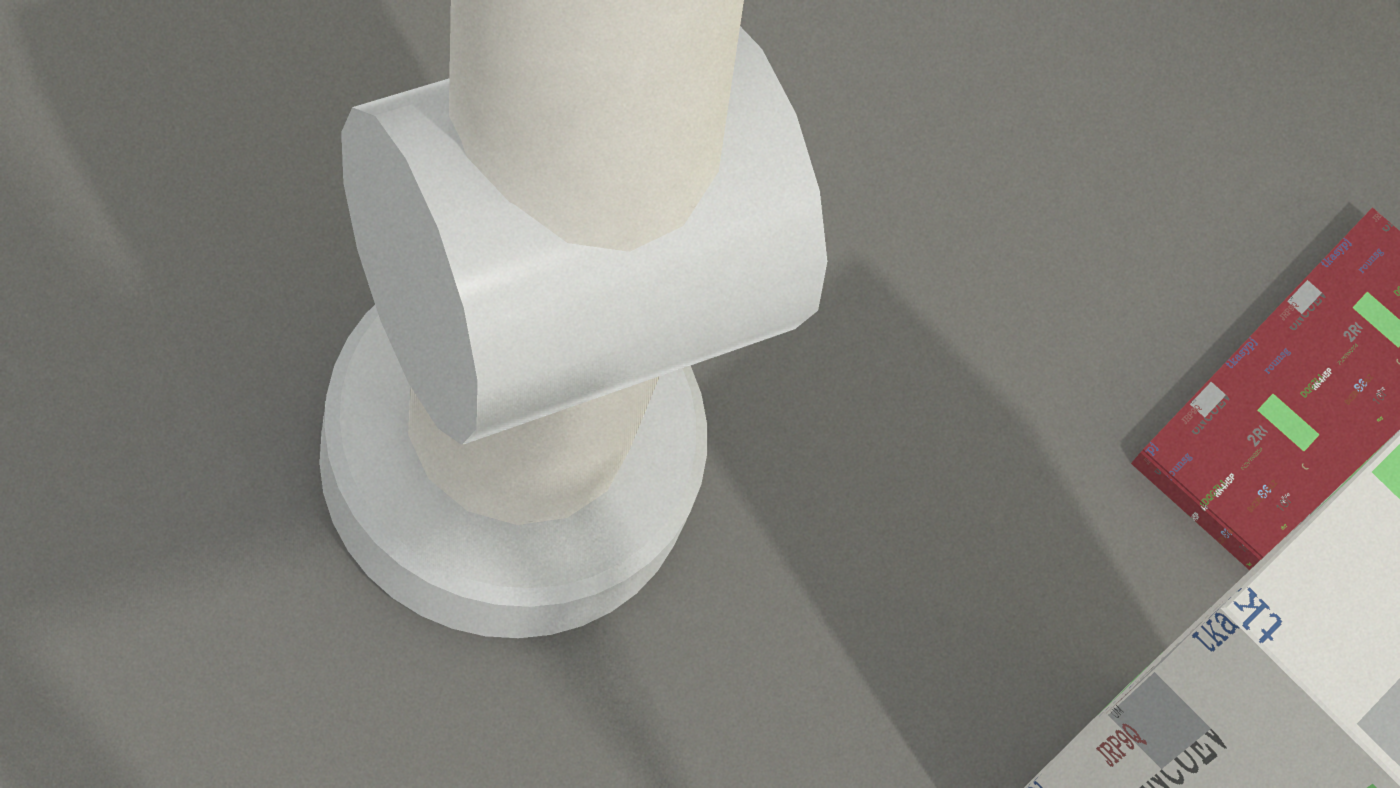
Question: The spot at (406,429) and the spot at (664,211): which one is nearer to the camera?
Answer: the spot at (664,211)

Question: depth of the spot at (379,488)
Answer: 72.8 cm

Question: How far off is the spot at (663,503) from whoever took this picture?
Answer: 74.3 cm

Question: Depth reading at the spot at (7,113)?
Answer: 79.4 cm

Question: How far from the camera would you say the spot at (234,156) is?
Answer: 80.2 cm

Question: how far the spot at (234,156) from the spot at (379,488)
Answer: 13.5 cm

Question: Quick one: depth of the spot at (211,416)?
Answer: 76.6 cm

